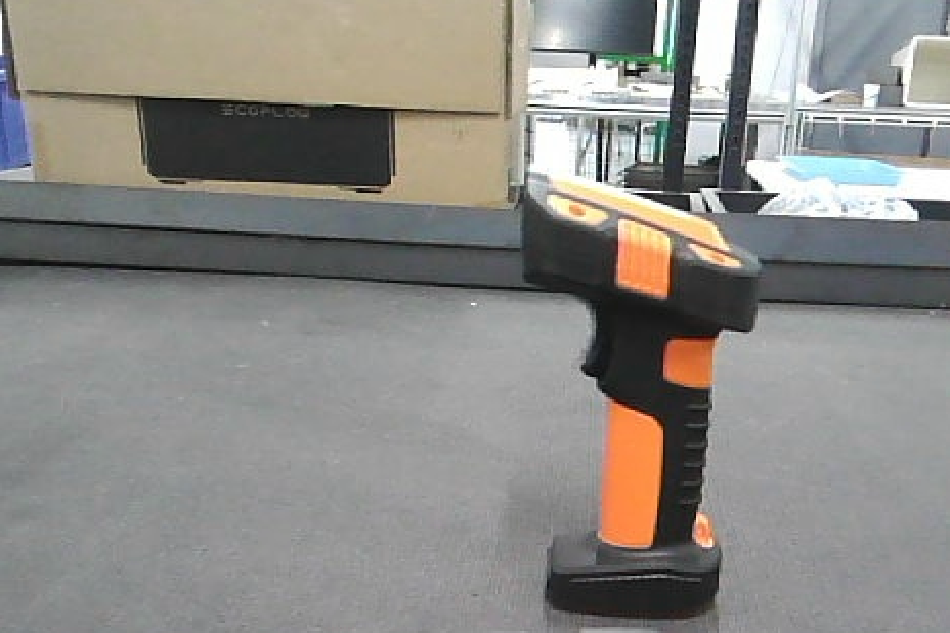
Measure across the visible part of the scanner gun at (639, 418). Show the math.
Physical size: about 18.0 cm
Endpoints: (639, 195), (639, 615)
Size in pixels = 615 - 195 = 420 px
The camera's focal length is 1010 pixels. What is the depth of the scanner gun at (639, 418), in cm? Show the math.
Distance from the camera = focal length * physical size / size in pixels = 1010 * 18.0 / 420 = 43.3 cm
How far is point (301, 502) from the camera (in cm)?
54.2
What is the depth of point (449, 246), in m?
1.01
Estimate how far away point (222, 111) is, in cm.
100.6
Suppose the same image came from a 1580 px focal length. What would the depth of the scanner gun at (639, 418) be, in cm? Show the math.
Distance from the camera = focal length * physical size / size in pixels = 1580 * 18.0 / 420 = 67.7 cm
